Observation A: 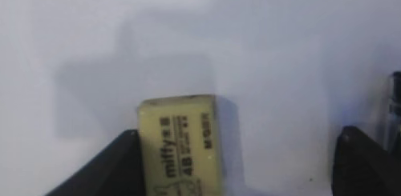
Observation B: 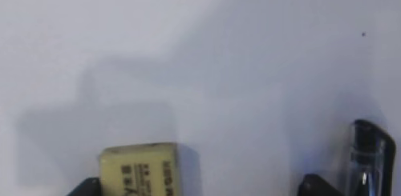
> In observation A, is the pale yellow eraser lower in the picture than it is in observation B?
No.
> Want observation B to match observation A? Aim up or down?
Down.
